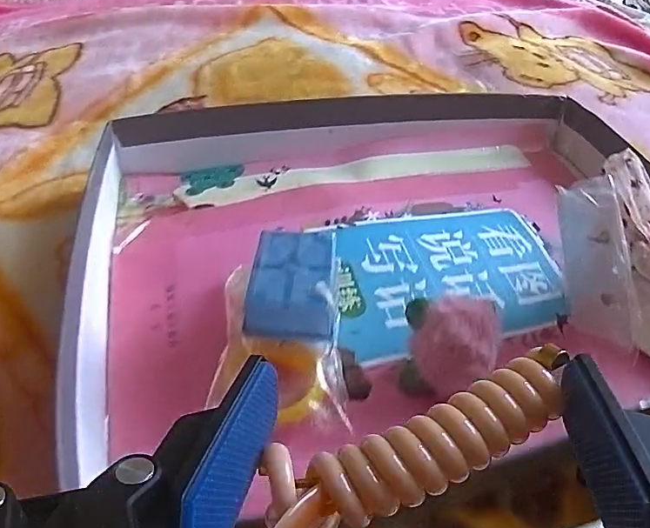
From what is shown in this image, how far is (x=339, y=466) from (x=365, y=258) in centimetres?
15.3

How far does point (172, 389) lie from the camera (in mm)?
199

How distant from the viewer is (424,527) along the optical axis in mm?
162

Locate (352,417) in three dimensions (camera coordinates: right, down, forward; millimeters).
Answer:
(9, 56, 190)

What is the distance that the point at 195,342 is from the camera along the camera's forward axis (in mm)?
216

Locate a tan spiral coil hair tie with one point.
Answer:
[461,434]

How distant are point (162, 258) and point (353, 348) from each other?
0.337 feet

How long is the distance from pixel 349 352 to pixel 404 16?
453mm

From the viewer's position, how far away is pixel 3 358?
20.4cm

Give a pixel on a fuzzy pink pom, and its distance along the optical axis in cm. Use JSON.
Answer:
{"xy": [452, 343], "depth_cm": 17.9}

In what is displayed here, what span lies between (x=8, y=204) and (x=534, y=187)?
1.044 ft

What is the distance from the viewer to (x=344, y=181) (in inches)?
11.83

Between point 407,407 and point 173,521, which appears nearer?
point 173,521

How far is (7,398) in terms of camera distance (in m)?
0.190

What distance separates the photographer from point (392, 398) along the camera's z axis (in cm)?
19.7

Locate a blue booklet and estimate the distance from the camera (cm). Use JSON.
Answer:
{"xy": [452, 273], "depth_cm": 24.5}

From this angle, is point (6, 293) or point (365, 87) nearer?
point (6, 293)

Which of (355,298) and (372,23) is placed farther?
(372,23)

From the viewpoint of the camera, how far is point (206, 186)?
29.4 cm

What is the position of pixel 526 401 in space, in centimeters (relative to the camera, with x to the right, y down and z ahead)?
(4.3, 3.1, 10.9)
